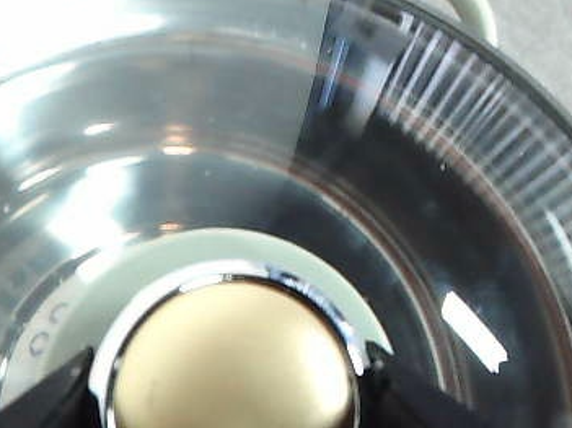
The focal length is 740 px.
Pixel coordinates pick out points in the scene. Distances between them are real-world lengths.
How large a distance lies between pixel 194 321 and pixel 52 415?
2.5 centimetres

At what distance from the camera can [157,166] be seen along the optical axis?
22.5 cm

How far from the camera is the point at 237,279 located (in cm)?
11.5

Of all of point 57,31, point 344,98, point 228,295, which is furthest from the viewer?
point 344,98

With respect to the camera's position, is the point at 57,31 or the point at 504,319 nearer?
the point at 57,31

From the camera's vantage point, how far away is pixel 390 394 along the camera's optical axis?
4.47 inches

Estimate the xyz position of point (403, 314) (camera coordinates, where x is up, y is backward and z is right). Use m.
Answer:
(-0.033, -0.243, 0.038)

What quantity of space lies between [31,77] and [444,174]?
0.12 metres

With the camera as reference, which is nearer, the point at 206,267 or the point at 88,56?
the point at 206,267

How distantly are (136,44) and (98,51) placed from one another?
1.1 centimetres

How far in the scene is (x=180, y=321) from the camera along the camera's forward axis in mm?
112

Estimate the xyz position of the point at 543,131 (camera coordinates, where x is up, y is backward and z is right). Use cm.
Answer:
(2.3, -20.9, 7.0)

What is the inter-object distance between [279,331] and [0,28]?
12.8 cm

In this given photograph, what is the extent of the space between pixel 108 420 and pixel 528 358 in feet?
0.49

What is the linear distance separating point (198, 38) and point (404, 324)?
11.2 cm

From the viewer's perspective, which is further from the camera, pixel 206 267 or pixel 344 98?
pixel 344 98

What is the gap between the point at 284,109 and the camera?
22.8 centimetres

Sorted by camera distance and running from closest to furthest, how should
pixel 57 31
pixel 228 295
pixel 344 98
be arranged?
pixel 228 295
pixel 57 31
pixel 344 98

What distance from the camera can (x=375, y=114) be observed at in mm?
225

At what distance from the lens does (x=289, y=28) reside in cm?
21.5

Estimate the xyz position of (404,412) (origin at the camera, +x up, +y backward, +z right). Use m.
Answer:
(-0.029, -0.108, 0.017)

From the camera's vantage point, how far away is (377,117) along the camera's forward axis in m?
0.23

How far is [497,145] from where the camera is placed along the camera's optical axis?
0.21 metres
